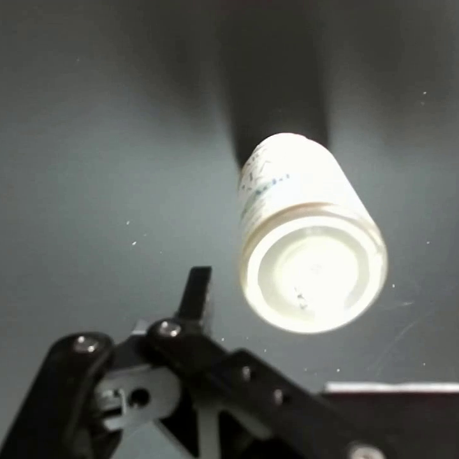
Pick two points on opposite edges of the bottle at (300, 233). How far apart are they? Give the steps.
True size: about 4.7 cm
Opposite edges: (242, 233), (380, 233)
Size in pixels = 380 - 242 = 138 px
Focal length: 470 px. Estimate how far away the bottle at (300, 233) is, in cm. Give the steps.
Depth = focal length * true size / size in pixels = 470 * 4.7 / 138 = 16.0 cm
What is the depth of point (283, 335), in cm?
29.8
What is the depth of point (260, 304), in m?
0.16
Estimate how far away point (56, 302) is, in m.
0.28
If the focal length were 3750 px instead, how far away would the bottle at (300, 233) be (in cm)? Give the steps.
Depth = focal length * true size / size in pixels = 3750 * 4.7 / 138 = 127.7 cm
